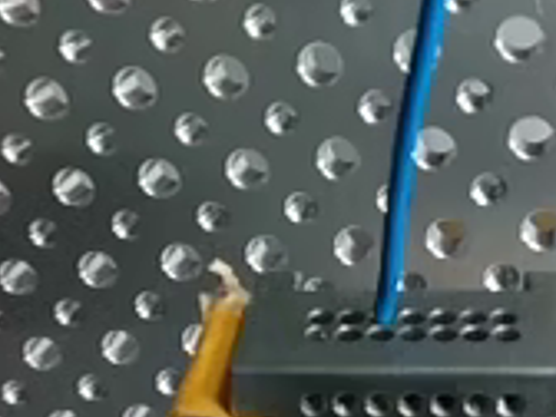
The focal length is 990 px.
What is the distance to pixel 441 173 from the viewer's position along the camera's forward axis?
0.201 m

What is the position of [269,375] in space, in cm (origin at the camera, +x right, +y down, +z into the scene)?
(-0.1, 1.7, 10.5)

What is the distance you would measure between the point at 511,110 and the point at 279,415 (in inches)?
4.13

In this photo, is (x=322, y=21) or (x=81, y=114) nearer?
(x=322, y=21)

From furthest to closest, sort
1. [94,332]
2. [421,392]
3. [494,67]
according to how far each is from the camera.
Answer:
[94,332] → [494,67] → [421,392]

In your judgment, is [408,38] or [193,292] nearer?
[408,38]

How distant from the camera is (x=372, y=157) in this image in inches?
8.00

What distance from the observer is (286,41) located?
0.199 meters

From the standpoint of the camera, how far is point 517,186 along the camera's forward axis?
197 millimetres

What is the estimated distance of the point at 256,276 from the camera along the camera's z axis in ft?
0.726

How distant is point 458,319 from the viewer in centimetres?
10.9

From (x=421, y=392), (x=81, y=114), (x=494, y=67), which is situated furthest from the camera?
(x=81, y=114)

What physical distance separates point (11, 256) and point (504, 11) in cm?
12.5

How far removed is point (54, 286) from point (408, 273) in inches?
3.24

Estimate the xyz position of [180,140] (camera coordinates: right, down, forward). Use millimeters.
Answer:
(-20, -14, 213)

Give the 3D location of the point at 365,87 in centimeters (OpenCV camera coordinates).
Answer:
(1.7, -2.4, 19.8)

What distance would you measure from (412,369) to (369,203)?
107 mm

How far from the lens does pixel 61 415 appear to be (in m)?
0.253

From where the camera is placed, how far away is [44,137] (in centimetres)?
22.2

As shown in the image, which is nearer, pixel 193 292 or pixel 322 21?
pixel 322 21

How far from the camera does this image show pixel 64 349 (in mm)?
242

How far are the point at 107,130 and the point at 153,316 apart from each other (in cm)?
4.5

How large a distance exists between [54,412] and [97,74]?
0.088m
